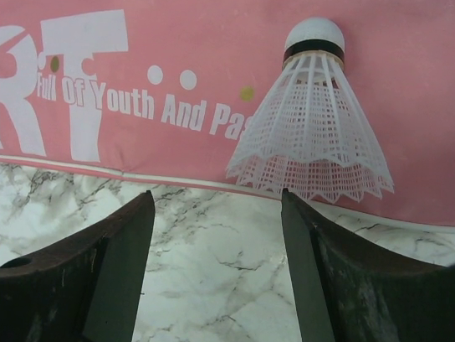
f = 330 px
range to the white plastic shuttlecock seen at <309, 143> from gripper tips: 0.053 m
